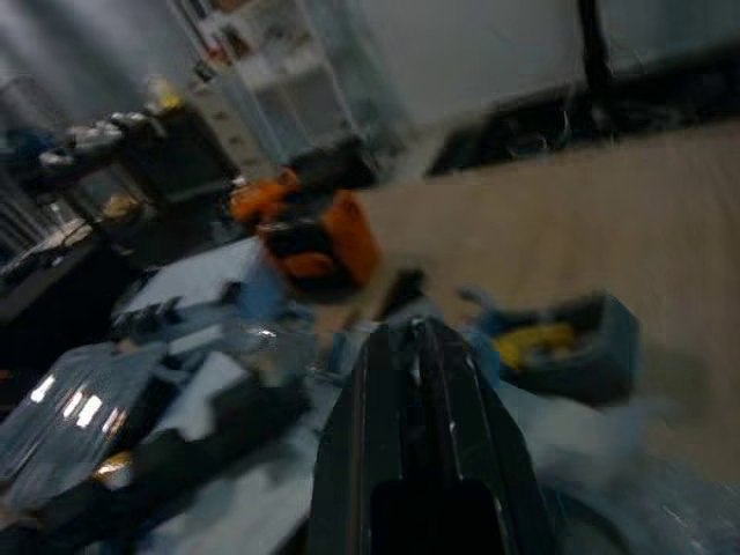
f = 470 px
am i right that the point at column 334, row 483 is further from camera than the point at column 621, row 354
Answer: No.
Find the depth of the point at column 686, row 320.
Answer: 26.5 cm.
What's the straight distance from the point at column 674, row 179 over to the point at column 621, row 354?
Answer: 18.9 cm.
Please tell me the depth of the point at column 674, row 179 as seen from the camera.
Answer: 35.5 cm.
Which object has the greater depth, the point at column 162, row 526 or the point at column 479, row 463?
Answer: The point at column 162, row 526.
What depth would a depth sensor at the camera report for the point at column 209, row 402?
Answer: 23.3 cm.
